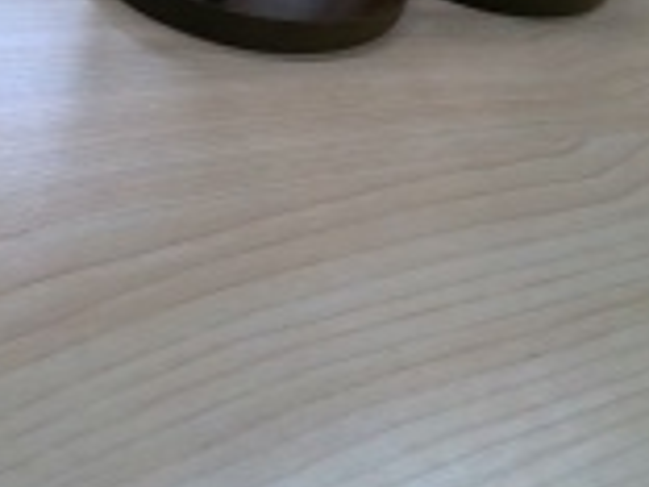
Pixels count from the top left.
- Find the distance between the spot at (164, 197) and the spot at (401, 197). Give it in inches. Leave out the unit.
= 2.4
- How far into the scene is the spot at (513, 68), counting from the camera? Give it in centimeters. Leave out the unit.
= 29.3
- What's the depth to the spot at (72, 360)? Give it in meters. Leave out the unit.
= 0.165
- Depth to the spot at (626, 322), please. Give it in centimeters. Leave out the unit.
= 22.2
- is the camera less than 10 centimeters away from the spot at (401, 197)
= No
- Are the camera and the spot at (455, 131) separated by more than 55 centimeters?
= No
